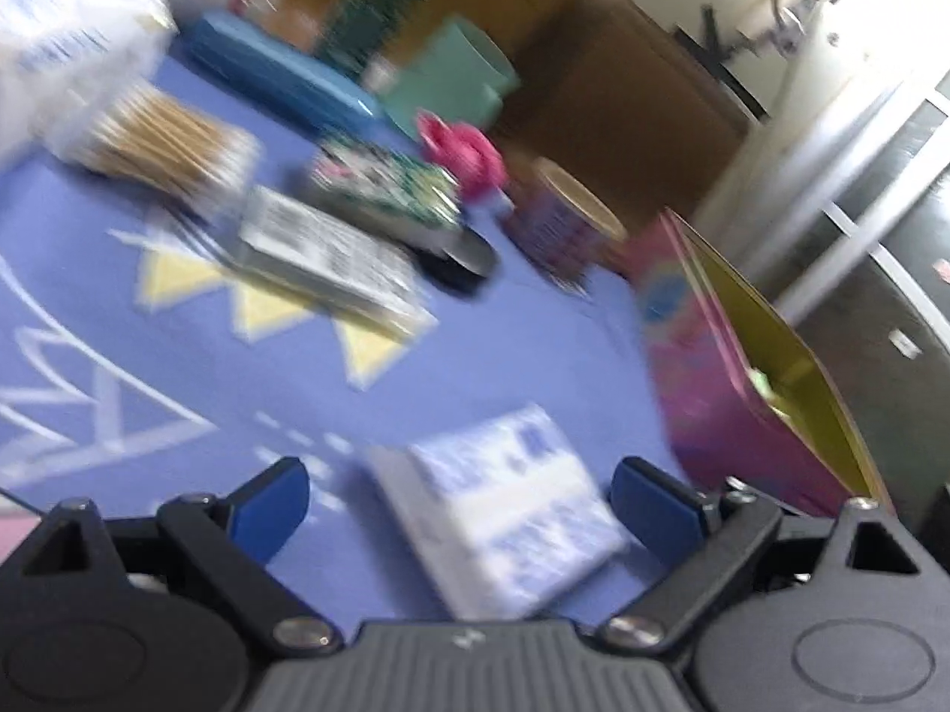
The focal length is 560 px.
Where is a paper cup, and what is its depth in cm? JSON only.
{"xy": [560, 224], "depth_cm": 39.3}
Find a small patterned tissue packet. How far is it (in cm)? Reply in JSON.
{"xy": [498, 505], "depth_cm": 18.8}
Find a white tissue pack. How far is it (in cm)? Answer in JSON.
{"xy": [51, 17], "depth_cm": 13.7}
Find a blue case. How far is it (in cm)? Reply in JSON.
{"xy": [306, 92], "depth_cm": 31.8}
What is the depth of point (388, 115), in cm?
45.5
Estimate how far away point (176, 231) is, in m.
0.195
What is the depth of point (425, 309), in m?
0.271
